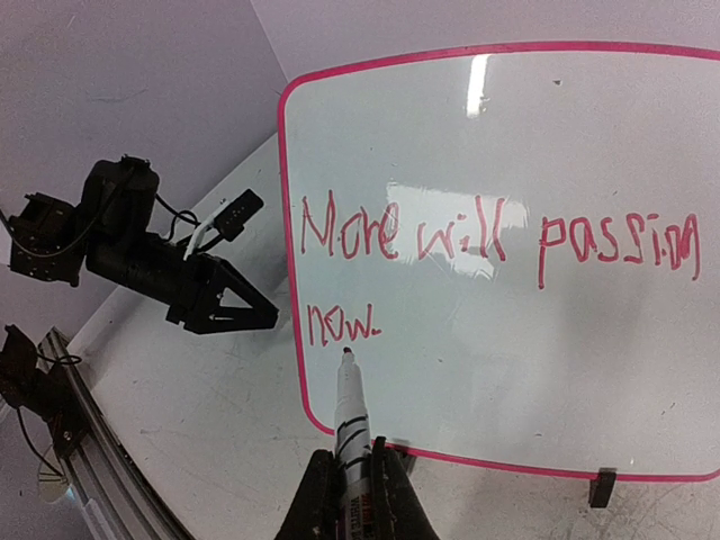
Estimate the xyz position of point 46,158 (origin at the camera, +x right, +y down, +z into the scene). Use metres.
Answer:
(-0.526, -0.194, 0.507)

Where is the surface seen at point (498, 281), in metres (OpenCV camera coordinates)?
(0.087, 0.007, 0.218)

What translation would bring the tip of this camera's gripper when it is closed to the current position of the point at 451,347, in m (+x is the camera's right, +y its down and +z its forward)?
(0.062, -0.002, 0.146)

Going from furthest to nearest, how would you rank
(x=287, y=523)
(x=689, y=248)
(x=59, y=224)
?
(x=59, y=224)
(x=689, y=248)
(x=287, y=523)

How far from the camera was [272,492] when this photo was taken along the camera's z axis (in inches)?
12.15

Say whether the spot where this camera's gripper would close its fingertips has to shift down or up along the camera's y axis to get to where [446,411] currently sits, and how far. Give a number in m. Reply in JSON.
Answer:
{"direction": "down", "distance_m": 0.046}

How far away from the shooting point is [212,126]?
75.5 centimetres

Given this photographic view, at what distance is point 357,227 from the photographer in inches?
9.99

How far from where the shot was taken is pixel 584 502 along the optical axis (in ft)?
0.713

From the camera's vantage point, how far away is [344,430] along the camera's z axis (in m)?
0.099

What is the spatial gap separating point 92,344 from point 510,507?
2.143 feet

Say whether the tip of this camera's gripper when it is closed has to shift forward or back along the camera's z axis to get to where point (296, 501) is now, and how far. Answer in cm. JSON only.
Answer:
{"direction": "back", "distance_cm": 2.5}

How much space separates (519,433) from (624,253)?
0.441ft

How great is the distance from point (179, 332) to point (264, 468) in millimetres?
254

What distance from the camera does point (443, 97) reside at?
209mm

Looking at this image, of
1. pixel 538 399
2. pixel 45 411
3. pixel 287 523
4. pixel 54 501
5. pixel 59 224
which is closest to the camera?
pixel 287 523

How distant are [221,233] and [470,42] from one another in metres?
0.499

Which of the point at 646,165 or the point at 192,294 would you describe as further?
the point at 192,294

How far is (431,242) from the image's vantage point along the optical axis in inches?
9.14

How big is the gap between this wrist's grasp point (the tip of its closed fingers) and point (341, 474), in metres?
0.017

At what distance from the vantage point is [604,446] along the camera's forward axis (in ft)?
0.658

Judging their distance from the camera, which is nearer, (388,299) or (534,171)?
(534,171)

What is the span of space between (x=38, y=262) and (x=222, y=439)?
0.258 m

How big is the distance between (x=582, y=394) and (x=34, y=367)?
0.613m

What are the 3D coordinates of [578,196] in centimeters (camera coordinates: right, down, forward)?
(12.5, -4.1, 18.6)

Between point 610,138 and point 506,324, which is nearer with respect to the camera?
point 610,138

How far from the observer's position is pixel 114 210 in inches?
11.94
